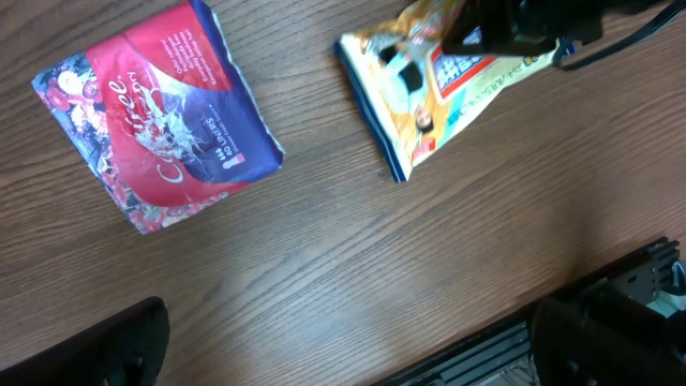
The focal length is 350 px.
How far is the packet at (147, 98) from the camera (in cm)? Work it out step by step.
True span: about 12.6 cm
Opposite edges: (116, 36), (202, 208)
Span in pixels = sqrt((202 - 116)^2 + (208 - 36)^2) = 192 px
Depth = focal length * true span / span in pixels = 350 * 12.6 / 192 = 23.0 cm
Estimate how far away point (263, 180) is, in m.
0.323
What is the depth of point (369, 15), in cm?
30.9
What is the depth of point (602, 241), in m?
0.458
